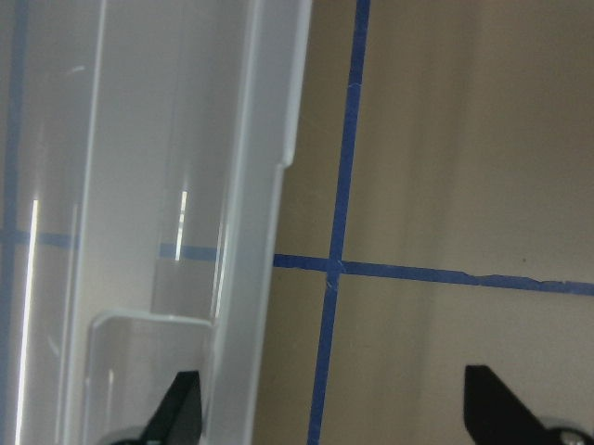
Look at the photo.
Q: How far is point <496, 429> from where the picture was taken in inches? Reply in plain English.
A: Point <496, 429> has a depth from the camera of 4.8 inches.
Q: Depth reading at point <32, 413> in inches? Reply in plain English.
A: The distance between the lens and point <32, 413> is 12.8 inches.
Q: How far does point <247, 191> sit from point <78, 327> in inches? Reply in plain English.
A: A straight line from point <78, 327> to point <247, 191> would be 6.4 inches long.
Q: How far do you reckon point <461, 230> is from point <32, 413> in inches? Reply in plain English.
A: The actual distance between point <461, 230> and point <32, 413> is close to 14.0 inches.
Q: So how far is point <496, 429> from point <549, 389> in inches? Reply in plain English.
A: The distance separating point <496, 429> and point <549, 389> is roughly 11.1 inches.
